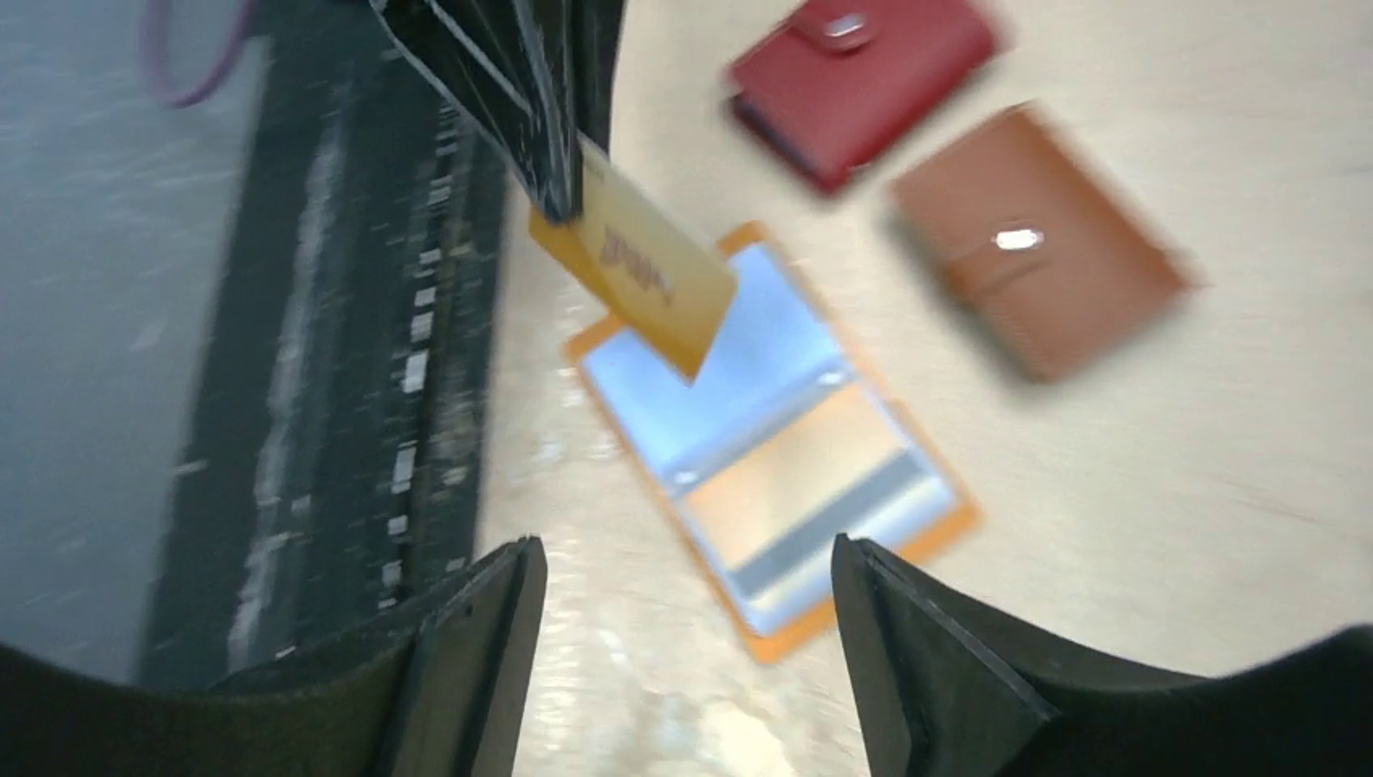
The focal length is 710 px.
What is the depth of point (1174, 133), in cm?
30.3
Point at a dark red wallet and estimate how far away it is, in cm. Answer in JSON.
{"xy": [865, 60], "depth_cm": 30.7}
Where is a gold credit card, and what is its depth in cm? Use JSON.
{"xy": [654, 271], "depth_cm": 21.9}
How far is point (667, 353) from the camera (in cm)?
23.1
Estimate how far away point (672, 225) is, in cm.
20.7
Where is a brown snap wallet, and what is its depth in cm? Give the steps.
Pixel: (1051, 263)
Opposite edges: (945, 147), (1121, 340)
Size in the image = √((1121 - 945)² + (340 - 147)²) = 261 px
Actual size ≈ 10.4 cm
Depth = focal length · actual size / size in the image = 710 · 10.4 / 261 = 28.3 cm
